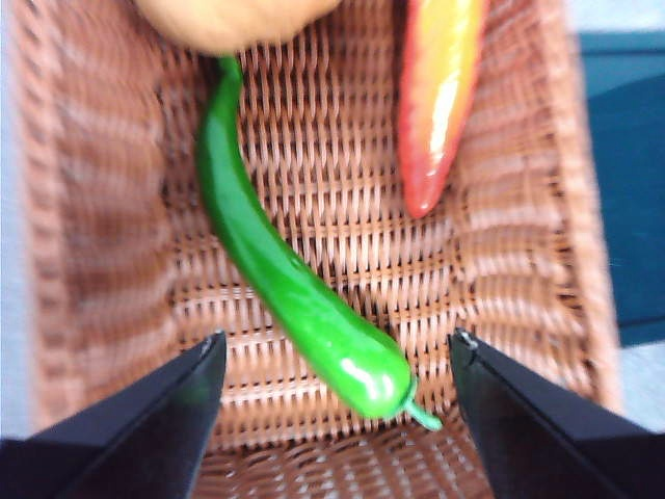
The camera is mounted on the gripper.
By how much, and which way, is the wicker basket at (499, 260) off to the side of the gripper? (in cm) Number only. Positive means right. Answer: +7.3
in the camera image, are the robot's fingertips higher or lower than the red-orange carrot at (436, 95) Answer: Lower
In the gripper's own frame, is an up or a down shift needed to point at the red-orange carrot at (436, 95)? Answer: up
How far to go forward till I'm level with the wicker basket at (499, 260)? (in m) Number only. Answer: 0.087
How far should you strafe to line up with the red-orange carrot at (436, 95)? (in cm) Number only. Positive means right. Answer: +4.2
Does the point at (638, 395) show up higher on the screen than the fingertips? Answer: No
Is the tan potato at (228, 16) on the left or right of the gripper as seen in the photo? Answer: left
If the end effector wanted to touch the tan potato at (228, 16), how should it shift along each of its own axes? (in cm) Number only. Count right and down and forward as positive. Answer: (-4.3, -9.2, +8.8)
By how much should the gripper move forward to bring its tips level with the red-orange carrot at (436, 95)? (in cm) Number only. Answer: 10.3
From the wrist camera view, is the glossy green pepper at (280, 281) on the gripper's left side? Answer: Yes
